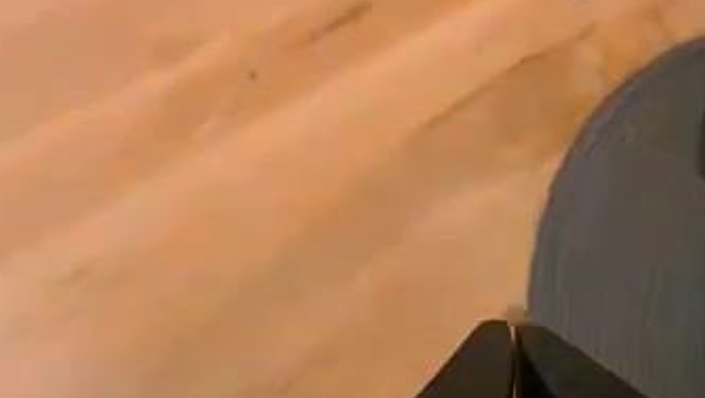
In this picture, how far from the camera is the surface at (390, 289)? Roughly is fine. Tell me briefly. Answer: It's about 293 millimeters away.
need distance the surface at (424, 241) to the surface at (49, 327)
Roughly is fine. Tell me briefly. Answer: Close to 151 millimeters.
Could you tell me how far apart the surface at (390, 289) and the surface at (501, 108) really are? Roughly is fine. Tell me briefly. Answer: They're about 106 millimeters apart.
